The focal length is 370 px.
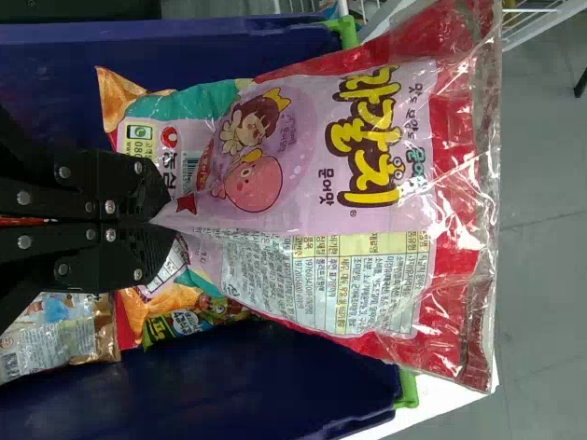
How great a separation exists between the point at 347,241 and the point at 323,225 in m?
0.011

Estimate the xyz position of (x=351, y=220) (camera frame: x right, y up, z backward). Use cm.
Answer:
(2.0, 0.0, -12.7)

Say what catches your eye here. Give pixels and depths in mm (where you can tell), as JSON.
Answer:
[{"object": "snack bag", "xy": [368, 156], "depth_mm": 127}, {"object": "crate", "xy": [274, 390]}]

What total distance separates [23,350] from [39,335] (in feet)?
0.045

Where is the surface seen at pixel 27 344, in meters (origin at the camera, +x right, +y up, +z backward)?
(-0.200, -0.094, -0.276)

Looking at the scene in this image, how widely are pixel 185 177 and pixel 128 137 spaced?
37 millimetres

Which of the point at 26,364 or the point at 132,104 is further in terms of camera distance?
the point at 26,364

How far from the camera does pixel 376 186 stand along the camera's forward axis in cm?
12.6

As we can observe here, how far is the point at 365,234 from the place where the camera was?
0.424 ft

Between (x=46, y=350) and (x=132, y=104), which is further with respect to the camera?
(x=46, y=350)

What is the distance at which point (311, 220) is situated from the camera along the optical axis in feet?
0.417

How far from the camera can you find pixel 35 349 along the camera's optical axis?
278mm

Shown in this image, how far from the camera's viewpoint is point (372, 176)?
0.413 ft

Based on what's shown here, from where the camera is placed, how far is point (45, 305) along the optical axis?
10.95 inches

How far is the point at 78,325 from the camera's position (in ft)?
0.948

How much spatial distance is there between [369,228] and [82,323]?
0.263 metres

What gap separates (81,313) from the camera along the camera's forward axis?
0.289m
